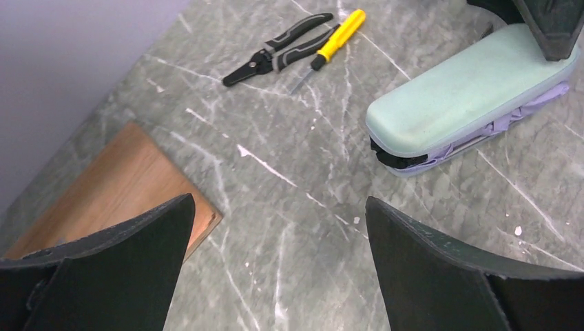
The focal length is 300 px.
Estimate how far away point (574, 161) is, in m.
0.27
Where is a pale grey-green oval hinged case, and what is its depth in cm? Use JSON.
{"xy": [477, 91], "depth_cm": 24.5}
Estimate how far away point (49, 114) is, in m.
0.45
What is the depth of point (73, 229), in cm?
39.7
